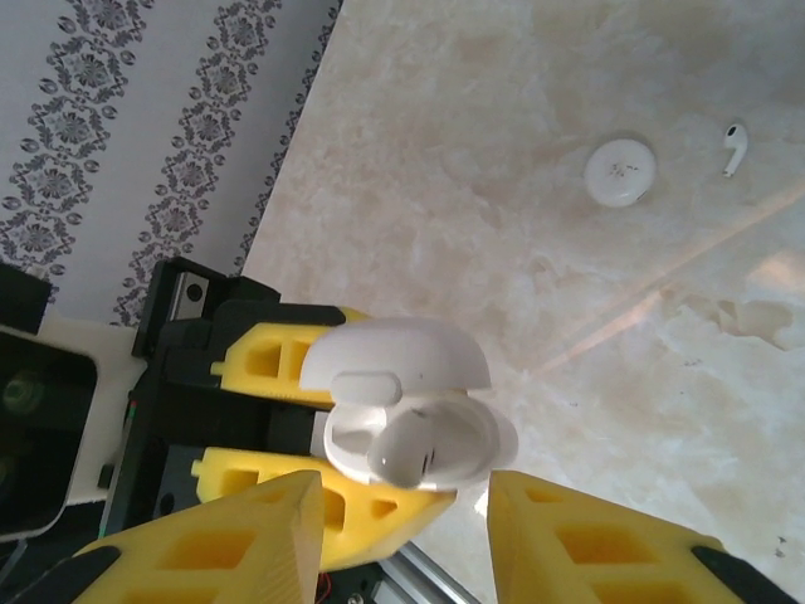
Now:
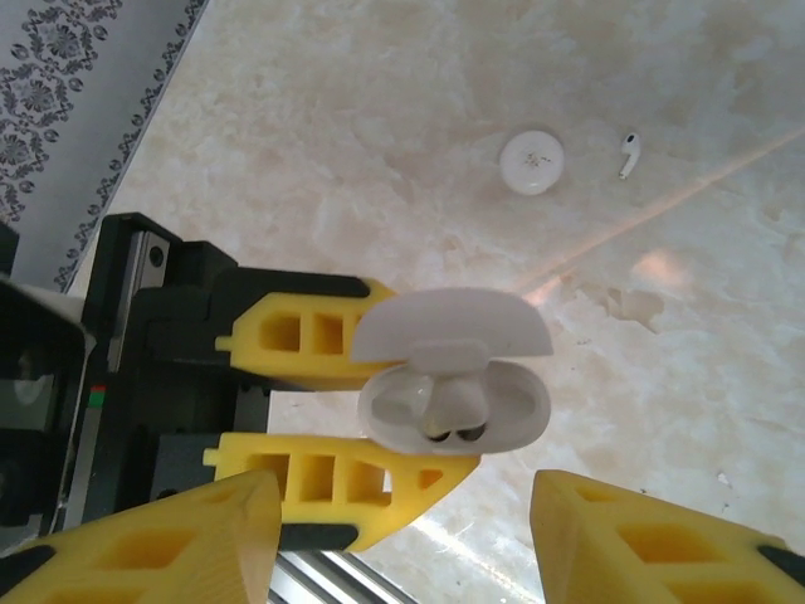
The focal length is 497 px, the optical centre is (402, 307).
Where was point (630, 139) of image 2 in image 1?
[732, 131]
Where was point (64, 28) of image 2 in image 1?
[208, 116]
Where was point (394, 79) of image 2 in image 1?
[477, 110]
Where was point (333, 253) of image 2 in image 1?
[429, 284]
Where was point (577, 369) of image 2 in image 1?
[687, 393]
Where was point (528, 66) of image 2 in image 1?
[612, 73]
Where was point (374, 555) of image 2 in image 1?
[477, 586]
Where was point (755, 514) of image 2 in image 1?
out of view
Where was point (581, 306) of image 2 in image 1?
[687, 322]
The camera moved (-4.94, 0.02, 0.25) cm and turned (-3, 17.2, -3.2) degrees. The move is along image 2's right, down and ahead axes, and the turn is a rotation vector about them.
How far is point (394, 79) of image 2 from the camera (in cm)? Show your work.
In image 1: (477, 110)
Lens distortion: small
Without the rotation = (477, 110) rotated by (3, -17.2, 3.2) degrees = (339, 80)
Parallax in x = 339 - 394 = -55 px
Pixels from centre = 339 - 402 = -63 px
Depth = (focal length * move right - pixels from centre * move ahead) / parallax = (497 * (-4.94) - (-63) * 0.25) / (-55) = (-2455.18 - (-15.75)) / (-55) = -2439.43 / (-55) = 44.4 cm
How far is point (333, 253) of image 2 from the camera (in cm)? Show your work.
In image 1: (429, 284)
Lens distortion: small
Without the rotation = (429, 284) rotated by (3, -17.2, 3.2) degrees = (279, 254)
Parallax in x = 279 - 333 = -54 px
Pixels from centre = 279 - 402 = -123 px
Depth = (focal length * move right - pixels from centre * move ahead) / parallax = (497 * (-4.94) - (-123) * 0.25) / (-54) = (-2455.18 - (-30.75)) / (-54) = -2424.43 / (-54) = 44.9 cm
